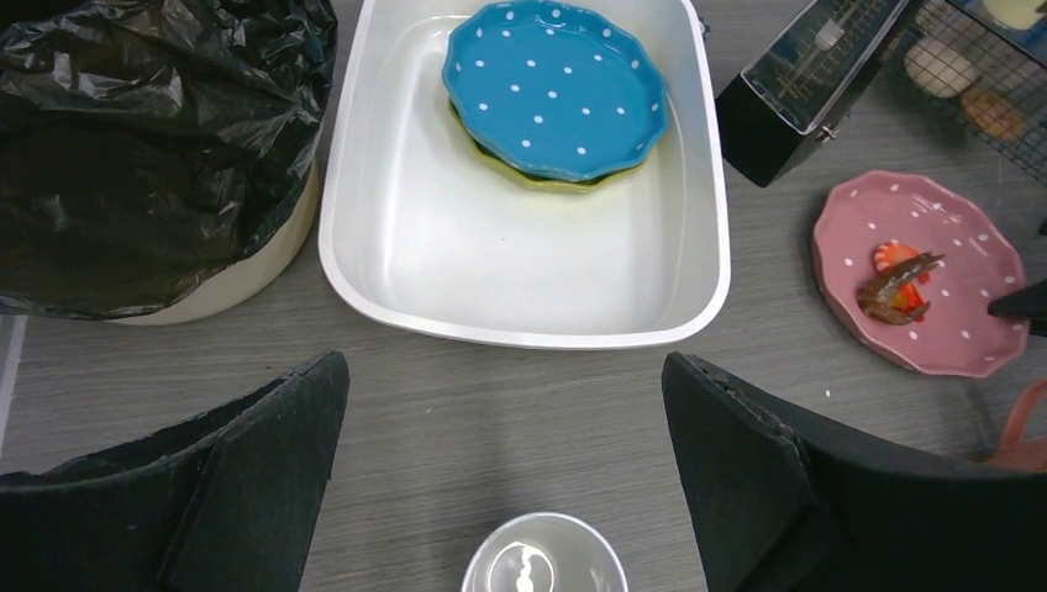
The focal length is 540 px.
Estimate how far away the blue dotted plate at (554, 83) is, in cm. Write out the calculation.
Real span ≈ 19.2 cm
Opposite edges: (445, 68), (665, 112)
Apparent span = √((665 − 445)² + (112 − 68)²) = 224 px
Depth = focal length × real span ÷ apparent span = 540 × 19.2 ÷ 224 = 46.3 cm
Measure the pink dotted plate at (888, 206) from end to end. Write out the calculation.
Real span ≈ 19.9 cm
Opposite edges: (820, 218), (1027, 336)
Apparent span = √((1027 − 820)² + (336 − 218)²) = 238 px
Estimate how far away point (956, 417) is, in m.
0.430
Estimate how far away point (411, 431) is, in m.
0.372
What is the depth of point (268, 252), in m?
0.349
